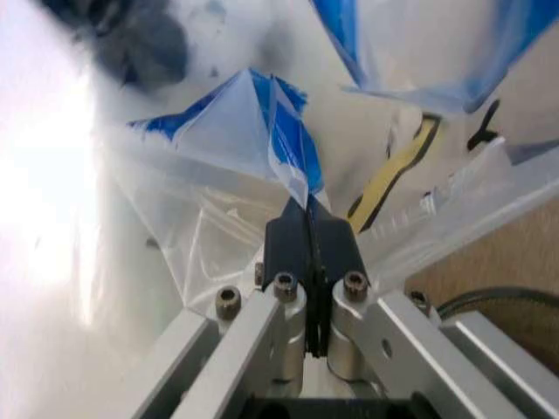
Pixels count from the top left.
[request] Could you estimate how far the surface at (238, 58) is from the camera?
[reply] Approximately 21 cm.
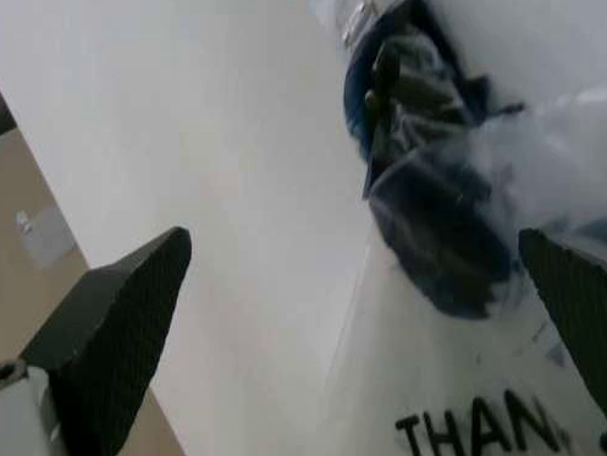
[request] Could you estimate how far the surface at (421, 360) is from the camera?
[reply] Approximately 20 cm.
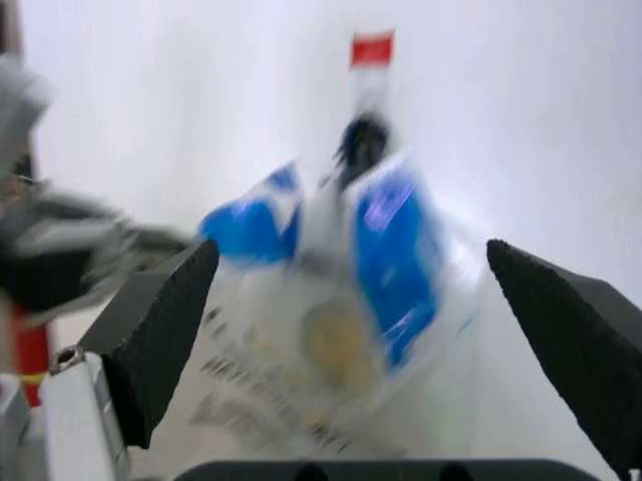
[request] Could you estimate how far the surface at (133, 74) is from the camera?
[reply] Approximately 57 cm.
